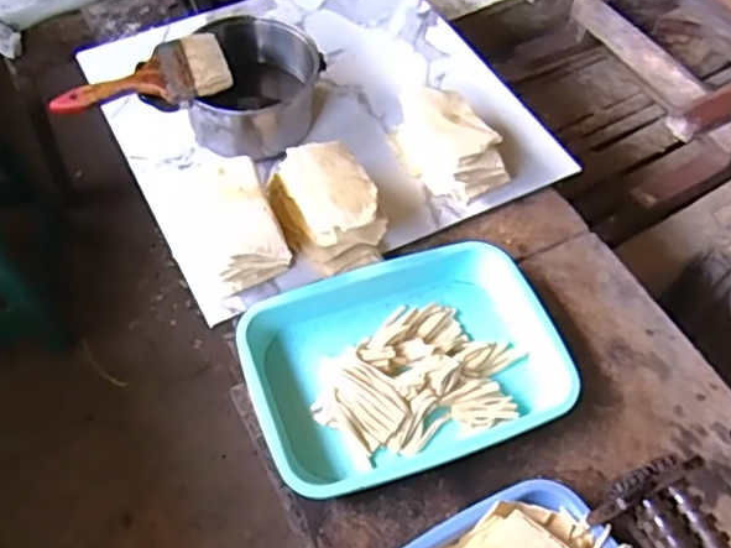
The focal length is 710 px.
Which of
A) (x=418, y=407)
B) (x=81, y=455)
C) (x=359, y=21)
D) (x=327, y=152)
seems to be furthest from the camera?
(x=81, y=455)

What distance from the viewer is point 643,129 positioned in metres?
1.545

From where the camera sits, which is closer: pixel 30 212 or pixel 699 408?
pixel 699 408

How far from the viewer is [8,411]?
1574mm

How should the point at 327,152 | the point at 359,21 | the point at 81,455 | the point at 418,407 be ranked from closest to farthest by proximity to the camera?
the point at 418,407
the point at 327,152
the point at 359,21
the point at 81,455

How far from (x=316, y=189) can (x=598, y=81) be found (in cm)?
103.8

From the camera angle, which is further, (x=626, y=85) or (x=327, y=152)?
(x=626, y=85)

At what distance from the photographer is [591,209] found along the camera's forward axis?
1.415 meters

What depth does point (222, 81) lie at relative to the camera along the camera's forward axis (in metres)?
0.830

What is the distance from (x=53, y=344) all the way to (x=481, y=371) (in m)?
1.251

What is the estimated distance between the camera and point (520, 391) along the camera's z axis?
751 millimetres

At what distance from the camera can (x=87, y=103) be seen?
2.739ft

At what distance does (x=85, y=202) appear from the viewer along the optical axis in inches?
72.62

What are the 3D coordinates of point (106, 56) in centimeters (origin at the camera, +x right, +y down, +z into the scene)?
(-37.7, -31.5, 104.0)

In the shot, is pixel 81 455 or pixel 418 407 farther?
pixel 81 455

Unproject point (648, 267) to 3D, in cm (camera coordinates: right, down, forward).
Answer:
(45.8, -0.7, 118.5)

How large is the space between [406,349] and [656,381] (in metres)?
0.269

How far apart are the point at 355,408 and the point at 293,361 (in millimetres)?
95

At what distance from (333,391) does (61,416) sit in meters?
1.111

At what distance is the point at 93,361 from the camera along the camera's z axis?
5.387 ft

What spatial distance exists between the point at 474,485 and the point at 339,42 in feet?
2.146

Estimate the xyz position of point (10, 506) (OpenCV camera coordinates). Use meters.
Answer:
(-0.765, 0.501, 1.450)

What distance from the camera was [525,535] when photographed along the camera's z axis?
0.598 metres
